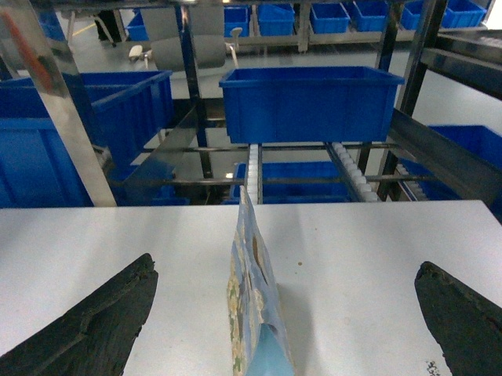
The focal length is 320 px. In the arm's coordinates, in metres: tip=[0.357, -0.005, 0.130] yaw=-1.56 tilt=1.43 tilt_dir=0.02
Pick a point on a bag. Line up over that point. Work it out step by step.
Bag: at (252, 298)
Spot straight below the gripper: below the image
Gap right in the image ≈ -0.019 m
Gap up in the image ≈ 0.060 m
Image right, in the arm's axes = (cos(yaw), sin(yaw)) = (cos(-1.56), sin(-1.56)) = (0.011, -1.000)
Image up, in the arm's axes = (-sin(yaw), cos(yaw)) = (1.000, 0.011)
Move = gap right × image right + gap up × image up = -0.019 × (0.011, -1.000) + 0.060 × (1.000, 0.011) = (0.060, 0.020) m
Goal = tip + move = (0.357, -0.005) + (0.060, 0.020) = (0.417, 0.015) m
Length of the move = √(0.060² + 0.020²) = 0.063 m
Lined up to begin with (within 0.02 m)? 0.063 ≥ 0.02, so no
